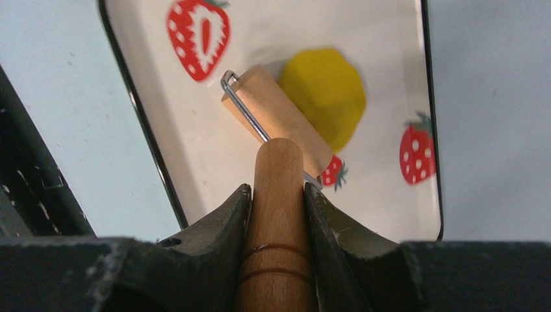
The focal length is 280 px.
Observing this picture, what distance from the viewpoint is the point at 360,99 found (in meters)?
0.265

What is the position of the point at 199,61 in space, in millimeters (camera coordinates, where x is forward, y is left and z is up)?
(214, 60, 74)

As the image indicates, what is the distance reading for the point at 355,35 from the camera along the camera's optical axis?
0.253m

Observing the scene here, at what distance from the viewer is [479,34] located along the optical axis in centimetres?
30.4

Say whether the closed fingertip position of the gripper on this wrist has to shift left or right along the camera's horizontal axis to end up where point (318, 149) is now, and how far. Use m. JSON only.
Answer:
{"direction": "right", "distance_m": 0.033}

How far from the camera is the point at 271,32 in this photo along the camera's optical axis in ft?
0.747

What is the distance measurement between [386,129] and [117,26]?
0.250 m

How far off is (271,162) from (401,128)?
0.681ft

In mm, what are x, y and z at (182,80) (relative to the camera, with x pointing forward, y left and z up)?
(213, 73, 59)

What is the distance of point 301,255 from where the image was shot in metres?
0.101

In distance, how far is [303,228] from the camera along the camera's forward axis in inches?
4.41

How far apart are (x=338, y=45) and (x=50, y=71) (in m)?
0.222

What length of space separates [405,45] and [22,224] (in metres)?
0.353

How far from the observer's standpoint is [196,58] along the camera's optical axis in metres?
0.213

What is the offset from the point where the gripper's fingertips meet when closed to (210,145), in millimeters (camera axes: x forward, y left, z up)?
(81, 55, 27)

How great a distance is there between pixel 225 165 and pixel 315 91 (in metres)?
0.101

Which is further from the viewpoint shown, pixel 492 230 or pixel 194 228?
pixel 492 230

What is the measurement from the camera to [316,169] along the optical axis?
227 millimetres

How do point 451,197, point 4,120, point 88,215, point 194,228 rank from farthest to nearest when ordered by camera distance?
point 451,197 > point 88,215 > point 4,120 > point 194,228

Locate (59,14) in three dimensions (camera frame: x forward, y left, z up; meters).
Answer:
(0.183, 0.144, 0.094)

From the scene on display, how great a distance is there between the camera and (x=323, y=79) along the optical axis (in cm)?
24.5

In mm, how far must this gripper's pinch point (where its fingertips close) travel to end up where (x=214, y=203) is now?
109

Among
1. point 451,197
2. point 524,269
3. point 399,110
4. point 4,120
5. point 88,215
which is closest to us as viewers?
point 524,269

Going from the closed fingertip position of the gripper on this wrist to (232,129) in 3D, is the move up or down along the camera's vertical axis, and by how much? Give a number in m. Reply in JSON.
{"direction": "up", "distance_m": 0.040}

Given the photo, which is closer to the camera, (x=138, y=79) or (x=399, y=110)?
(x=138, y=79)

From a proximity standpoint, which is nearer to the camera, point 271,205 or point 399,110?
point 271,205

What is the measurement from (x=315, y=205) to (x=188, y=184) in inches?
5.86
